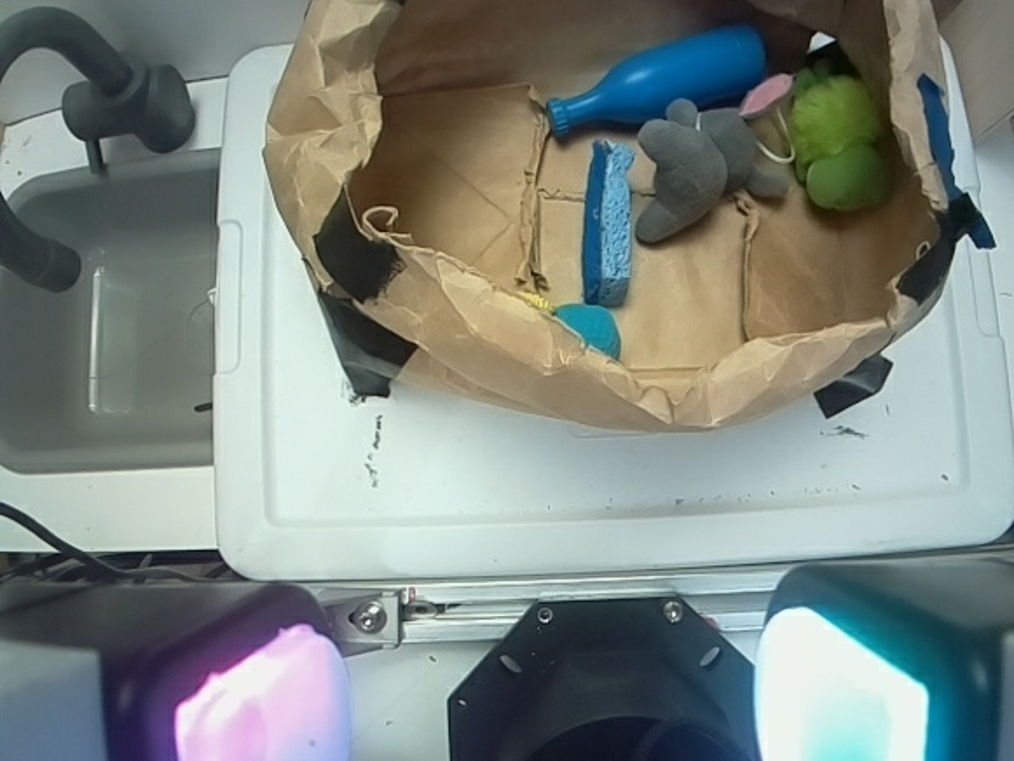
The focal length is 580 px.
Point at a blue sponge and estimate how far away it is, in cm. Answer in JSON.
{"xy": [608, 222], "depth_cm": 26.4}
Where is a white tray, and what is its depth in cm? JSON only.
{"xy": [578, 496], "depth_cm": 28.0}
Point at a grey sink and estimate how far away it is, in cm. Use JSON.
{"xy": [105, 320], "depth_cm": 38.9}
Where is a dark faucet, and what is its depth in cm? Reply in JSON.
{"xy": [105, 91], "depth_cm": 28.3}
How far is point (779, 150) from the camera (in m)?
0.281
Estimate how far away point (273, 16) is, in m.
0.297
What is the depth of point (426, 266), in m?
0.175
